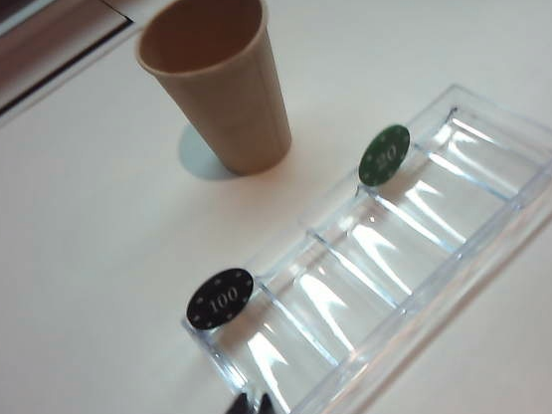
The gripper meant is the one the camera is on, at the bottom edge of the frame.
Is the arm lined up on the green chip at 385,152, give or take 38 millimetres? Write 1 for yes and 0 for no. 0
